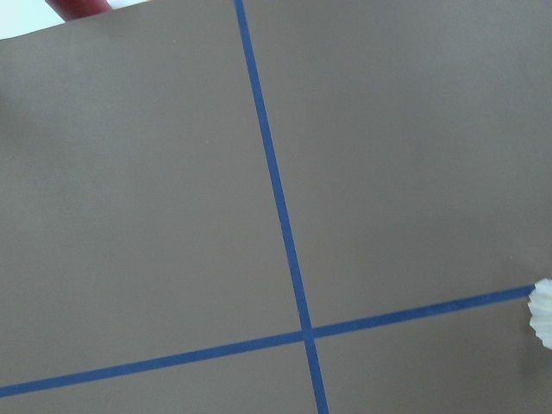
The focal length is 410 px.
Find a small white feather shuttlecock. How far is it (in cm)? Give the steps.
Location: (544, 311)
Edge pixels: (539, 281), (539, 338)
Size in pixels = 338 - 281 = 57 px
Actual size ≈ 5.4 cm
Depth = focal length · actual size / size in pixels = 410 · 5.4 / 57 = 38.8 cm
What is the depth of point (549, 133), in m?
0.419
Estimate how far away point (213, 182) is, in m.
0.447
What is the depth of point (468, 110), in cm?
43.2
